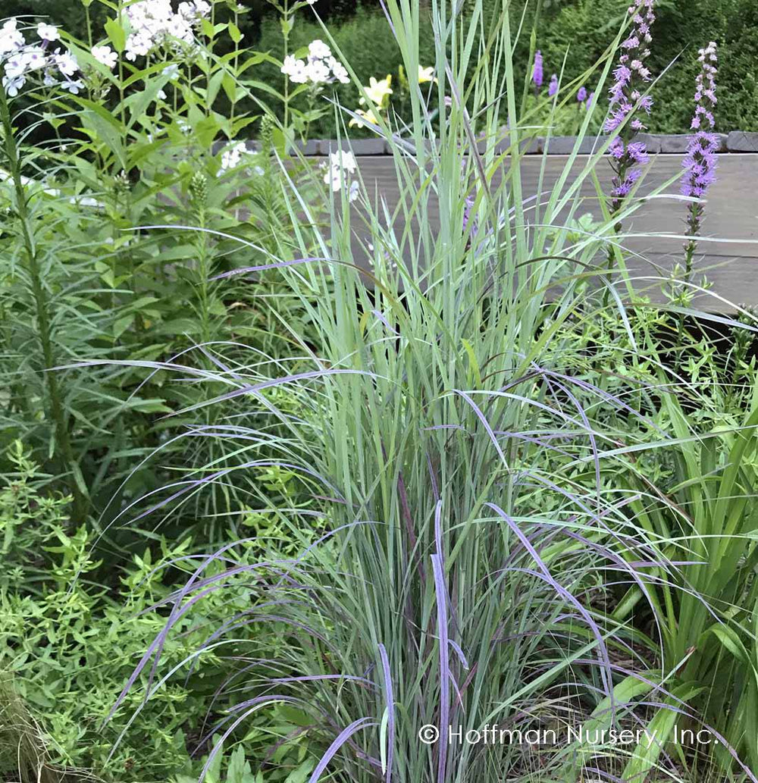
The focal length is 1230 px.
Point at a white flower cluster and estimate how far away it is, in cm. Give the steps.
Pixel: (315, 67)
Edge pixels: (282, 66), (345, 68)
Span in the image = √((345 - 282)² + (68 - 66)²) = 63 px
True span ≈ 10.5 cm
Distance = focal length × true span / span in the image = 1230 × 10.5 / 63 = 205.0 cm
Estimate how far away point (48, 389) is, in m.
1.685
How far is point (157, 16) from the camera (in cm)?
193.2
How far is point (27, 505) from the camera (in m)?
1.603
